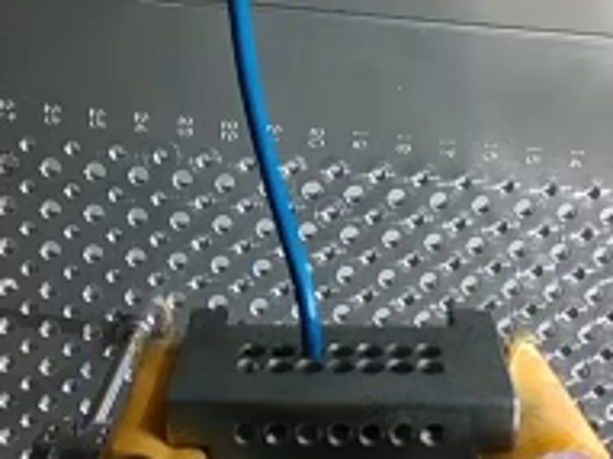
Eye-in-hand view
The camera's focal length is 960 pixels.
<question>quick q: the point at column 203, row 117 under 11 inches from the cam?</question>
<answer>no</answer>
<question>Estimate the distance from the camera to the point at column 75, row 14. Answer in inches. Just the number.</question>
<answer>16.7</answer>
<question>I'd like the distance from the camera to the point at column 396, row 223. Answer in inches. Just the number.</question>
<answer>17.8</answer>
<question>Give me the depth of the point at column 264, row 203. Answer in inches. Just the number.</question>
<answer>17.7</answer>
<question>depth of the point at column 14, row 174
Answer in inches. Just the number.</question>
<answer>17.6</answer>
<question>What is the depth value of the point at column 85, row 43, in inches? Just the number.</question>
<answer>16.9</answer>
<question>Range to the point at column 72, row 293, in inches? Just the number.</question>
<answer>18.2</answer>
